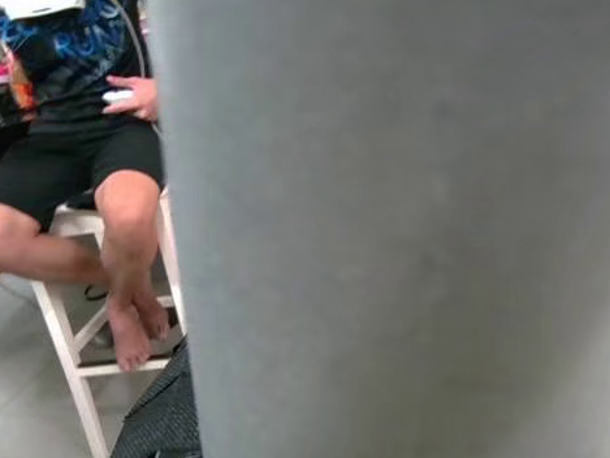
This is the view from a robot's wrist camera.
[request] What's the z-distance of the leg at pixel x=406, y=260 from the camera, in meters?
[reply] 0.045 meters.
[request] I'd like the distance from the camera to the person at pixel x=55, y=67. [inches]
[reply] 43.3 inches or so.
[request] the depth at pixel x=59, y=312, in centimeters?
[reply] Roughly 116.1 centimeters.
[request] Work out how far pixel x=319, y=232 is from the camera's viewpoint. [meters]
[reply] I'd estimate 0.046 meters.
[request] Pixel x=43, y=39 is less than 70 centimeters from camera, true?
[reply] no
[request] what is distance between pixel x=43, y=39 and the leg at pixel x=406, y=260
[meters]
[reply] About 1.226 meters.
